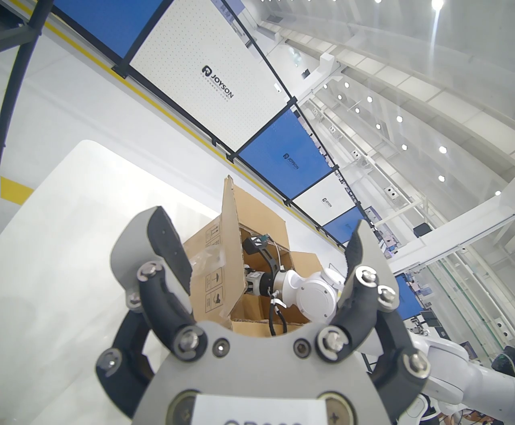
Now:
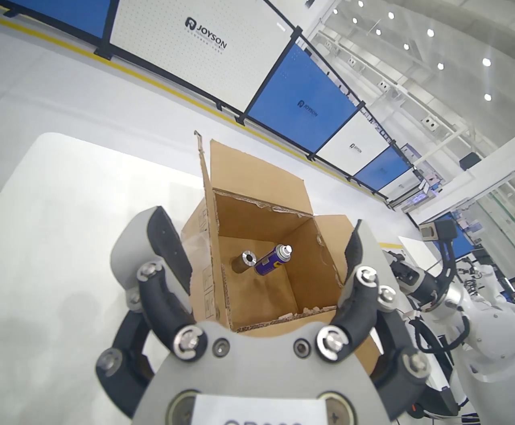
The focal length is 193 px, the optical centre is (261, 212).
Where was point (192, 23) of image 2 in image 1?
[208, 71]
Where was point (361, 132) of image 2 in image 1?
[332, 189]
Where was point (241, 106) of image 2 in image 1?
[234, 147]
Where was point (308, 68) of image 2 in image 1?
[295, 127]
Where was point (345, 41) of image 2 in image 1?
[329, 111]
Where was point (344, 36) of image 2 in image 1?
[329, 107]
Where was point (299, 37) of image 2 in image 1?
[293, 104]
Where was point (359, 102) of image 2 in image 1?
[333, 165]
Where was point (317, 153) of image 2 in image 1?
[293, 200]
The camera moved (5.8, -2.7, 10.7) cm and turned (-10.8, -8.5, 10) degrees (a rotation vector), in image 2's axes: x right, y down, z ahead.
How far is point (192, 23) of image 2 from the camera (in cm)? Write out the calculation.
Match in image 1: (208, 71)
Lens distortion: too large to triangulate
Estimated depth ≈ 158.2 cm
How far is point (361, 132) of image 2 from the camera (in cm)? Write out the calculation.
Match in image 1: (332, 189)
Lens distortion: small
Corrected for the turn = (332, 189) rotated by (10.8, 8.5, -10) degrees = (362, 131)
Parallax in x = 362 − 361 = 1 px, too small to triangulate
Estimated depth ≈ 303.0 cm
